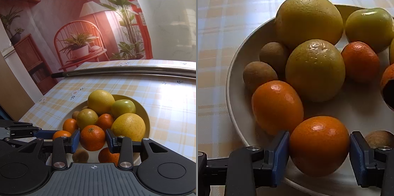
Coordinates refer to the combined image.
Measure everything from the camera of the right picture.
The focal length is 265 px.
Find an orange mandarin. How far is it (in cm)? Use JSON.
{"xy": [319, 139], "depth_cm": 13.6}
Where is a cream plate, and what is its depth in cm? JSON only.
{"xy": [233, 82], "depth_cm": 19.2}
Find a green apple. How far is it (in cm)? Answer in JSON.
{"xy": [370, 28], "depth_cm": 22.5}
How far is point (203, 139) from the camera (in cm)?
18.4
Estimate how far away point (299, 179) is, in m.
0.159
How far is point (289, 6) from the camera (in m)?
0.214
